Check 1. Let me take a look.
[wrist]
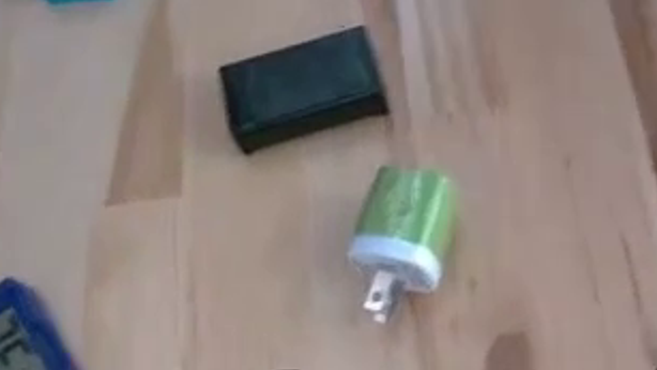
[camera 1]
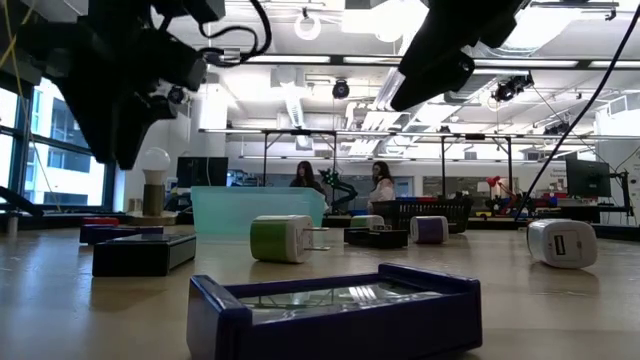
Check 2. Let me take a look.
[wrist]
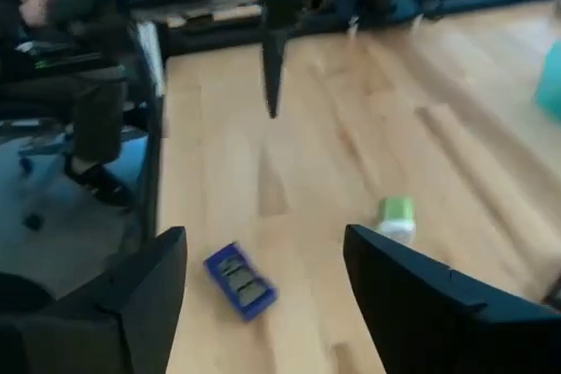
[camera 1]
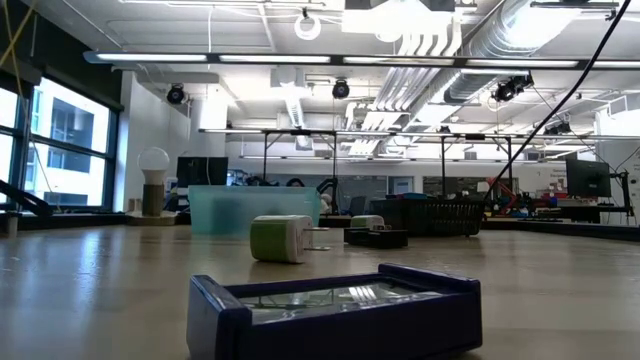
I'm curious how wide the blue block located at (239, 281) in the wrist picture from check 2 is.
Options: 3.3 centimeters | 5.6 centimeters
3.3 centimeters
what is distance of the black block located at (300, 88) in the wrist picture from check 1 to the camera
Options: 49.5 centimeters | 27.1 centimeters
27.1 centimeters
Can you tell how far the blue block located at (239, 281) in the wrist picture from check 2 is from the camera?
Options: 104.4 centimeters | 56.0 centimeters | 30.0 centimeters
30.0 centimeters
